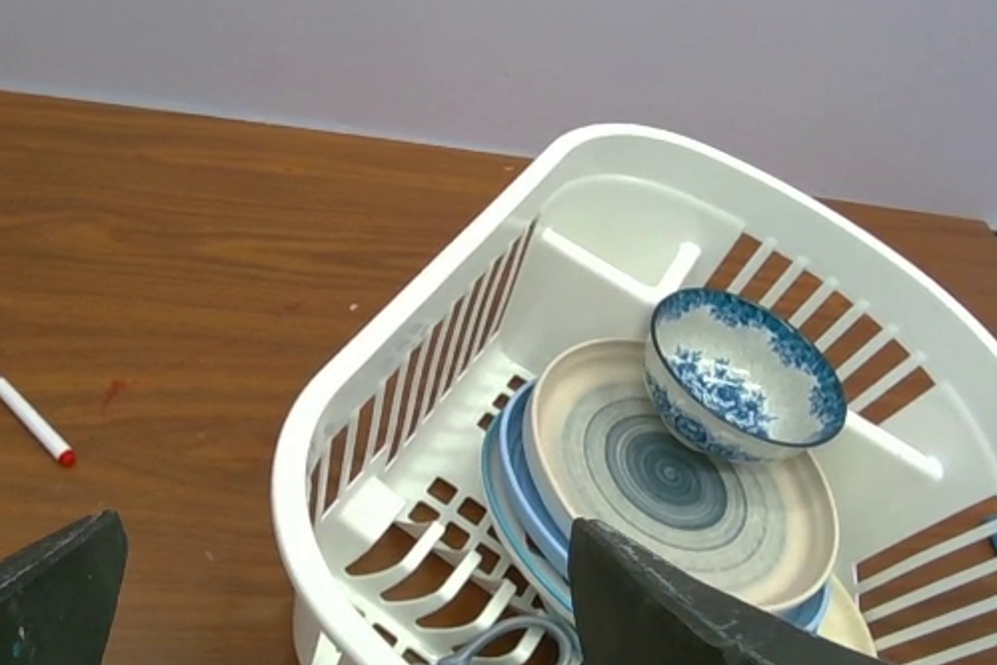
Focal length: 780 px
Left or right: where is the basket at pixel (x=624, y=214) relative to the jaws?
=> For the basket at pixel (x=624, y=214), it's right.
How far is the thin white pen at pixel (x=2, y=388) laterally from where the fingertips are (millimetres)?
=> That's 216 millimetres left.
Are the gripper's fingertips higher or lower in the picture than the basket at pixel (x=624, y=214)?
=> The gripper's fingertips are lower in the picture.
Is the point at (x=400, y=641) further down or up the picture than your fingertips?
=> The point at (x=400, y=641) is further down in the picture.
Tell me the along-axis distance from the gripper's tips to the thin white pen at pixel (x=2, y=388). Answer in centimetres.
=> Roughly 23.4 centimetres.
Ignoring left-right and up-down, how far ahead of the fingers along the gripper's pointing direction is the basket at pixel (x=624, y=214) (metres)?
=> The basket at pixel (x=624, y=214) is 0.348 metres ahead.
